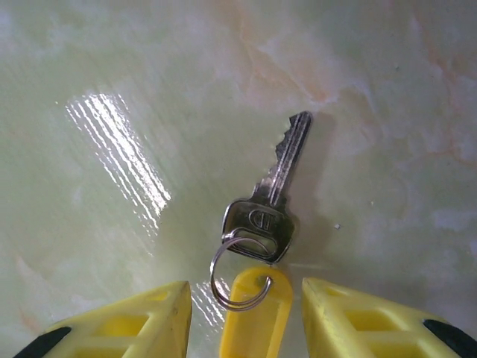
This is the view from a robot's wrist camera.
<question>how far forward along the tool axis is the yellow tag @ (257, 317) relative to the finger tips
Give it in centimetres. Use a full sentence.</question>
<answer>The gripper's remaining advance to be level with the yellow tag @ (257, 317) is 0.5 centimetres.</answer>
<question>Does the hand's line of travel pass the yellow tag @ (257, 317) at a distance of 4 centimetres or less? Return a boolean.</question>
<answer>True</answer>
